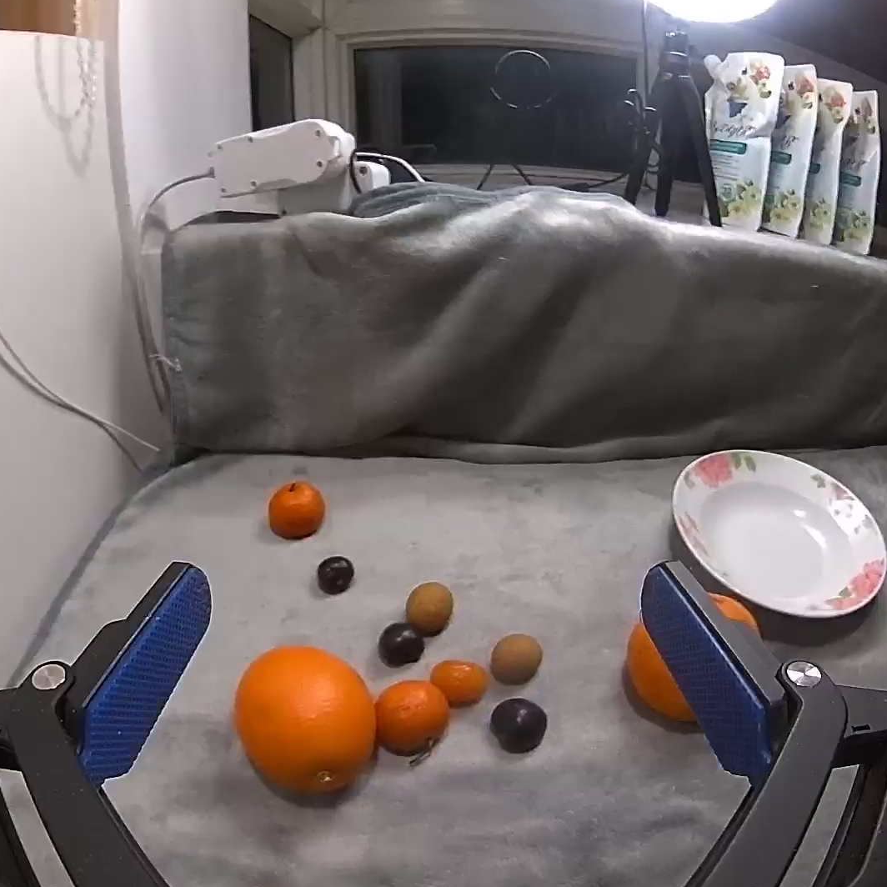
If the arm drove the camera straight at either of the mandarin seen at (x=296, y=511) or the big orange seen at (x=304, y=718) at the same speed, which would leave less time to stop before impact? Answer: the big orange
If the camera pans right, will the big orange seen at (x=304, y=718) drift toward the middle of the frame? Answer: no
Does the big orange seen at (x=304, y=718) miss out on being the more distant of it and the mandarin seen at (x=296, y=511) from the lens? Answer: yes
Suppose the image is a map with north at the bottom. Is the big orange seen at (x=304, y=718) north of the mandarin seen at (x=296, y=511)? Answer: yes
